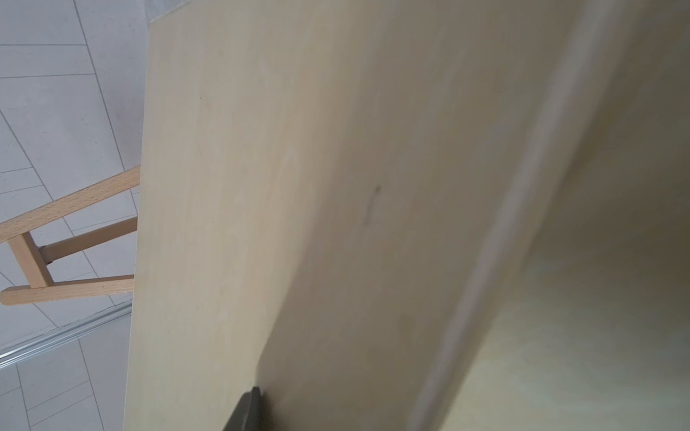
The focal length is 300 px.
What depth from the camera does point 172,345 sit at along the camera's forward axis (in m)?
0.153

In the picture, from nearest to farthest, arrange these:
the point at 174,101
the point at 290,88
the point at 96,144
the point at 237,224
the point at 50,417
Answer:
the point at 290,88 → the point at 237,224 → the point at 174,101 → the point at 96,144 → the point at 50,417

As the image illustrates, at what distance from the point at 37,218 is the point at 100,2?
270mm

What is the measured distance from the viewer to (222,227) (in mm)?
119

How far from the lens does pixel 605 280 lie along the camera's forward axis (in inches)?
3.92

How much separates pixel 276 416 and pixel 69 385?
93.7 cm

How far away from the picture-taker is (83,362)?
2.280 feet

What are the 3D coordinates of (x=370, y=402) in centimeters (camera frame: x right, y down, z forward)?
(0.6, 4.3, 7.1)

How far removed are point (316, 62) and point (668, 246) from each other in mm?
109

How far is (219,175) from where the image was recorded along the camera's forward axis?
12.2 cm

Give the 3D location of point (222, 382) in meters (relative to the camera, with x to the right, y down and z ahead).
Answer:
(-0.050, 0.063, 0.114)

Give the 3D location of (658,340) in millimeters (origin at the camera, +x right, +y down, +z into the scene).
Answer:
(93, 35, 96)

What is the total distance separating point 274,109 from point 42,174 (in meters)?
0.590

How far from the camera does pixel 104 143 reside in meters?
0.493

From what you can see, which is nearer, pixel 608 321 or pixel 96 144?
pixel 608 321

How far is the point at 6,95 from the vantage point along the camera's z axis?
0.366 metres

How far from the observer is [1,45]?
0.339 meters

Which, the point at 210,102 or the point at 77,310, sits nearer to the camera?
the point at 210,102

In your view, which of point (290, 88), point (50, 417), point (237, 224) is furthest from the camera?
point (50, 417)

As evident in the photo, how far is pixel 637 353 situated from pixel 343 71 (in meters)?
0.119

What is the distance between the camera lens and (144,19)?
413 millimetres

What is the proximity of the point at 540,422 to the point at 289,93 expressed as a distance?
0.144 metres
